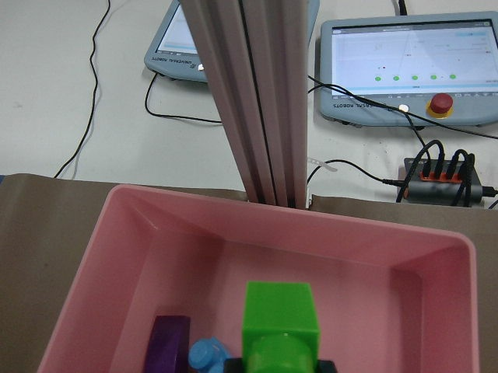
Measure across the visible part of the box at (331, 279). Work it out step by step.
Actual size ~ 32.7 cm
Edge pixels: (75, 279), (475, 279)
Apparent size = 475 - 75 = 400 px
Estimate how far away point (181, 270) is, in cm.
40.8
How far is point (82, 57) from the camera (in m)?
0.75
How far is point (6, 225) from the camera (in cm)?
46.9
